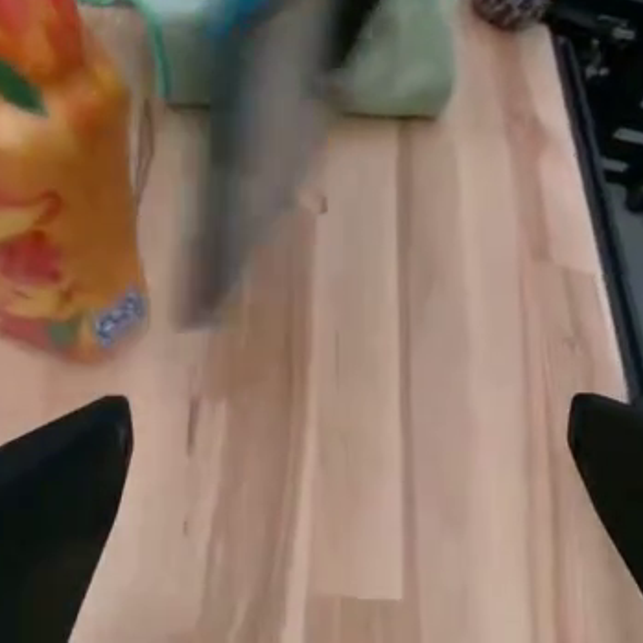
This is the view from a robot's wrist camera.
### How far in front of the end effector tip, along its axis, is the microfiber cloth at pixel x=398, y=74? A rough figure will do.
34 cm

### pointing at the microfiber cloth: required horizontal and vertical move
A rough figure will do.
5 cm to the right, 7 cm up

